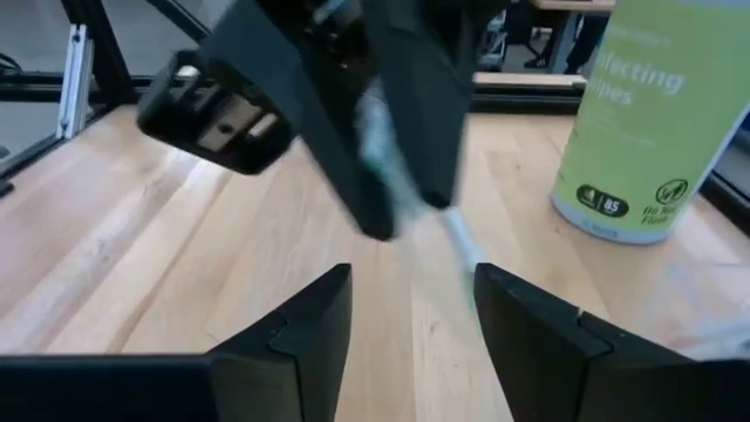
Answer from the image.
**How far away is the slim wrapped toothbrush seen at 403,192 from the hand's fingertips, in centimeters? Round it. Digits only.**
3

